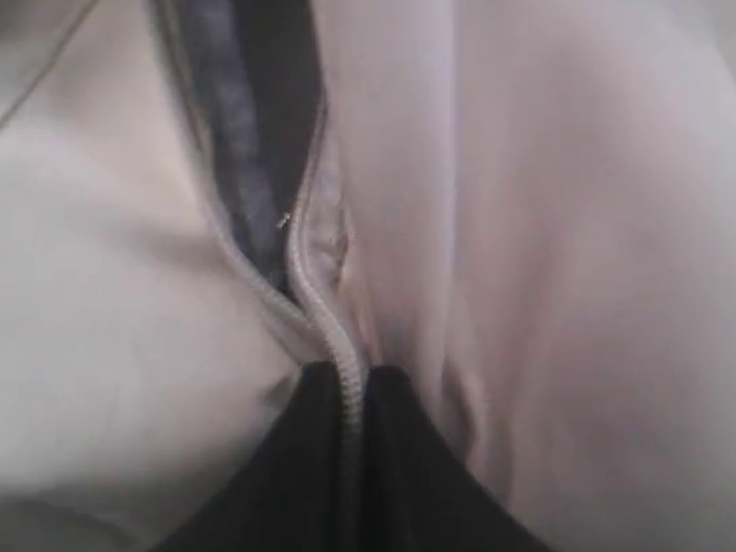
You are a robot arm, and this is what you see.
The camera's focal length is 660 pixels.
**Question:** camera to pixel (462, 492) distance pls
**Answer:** Estimated at 81mm.

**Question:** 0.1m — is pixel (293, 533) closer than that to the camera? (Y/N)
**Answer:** Y

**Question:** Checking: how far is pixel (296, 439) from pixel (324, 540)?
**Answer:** Around 23mm.

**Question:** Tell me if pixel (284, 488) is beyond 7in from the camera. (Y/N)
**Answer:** N

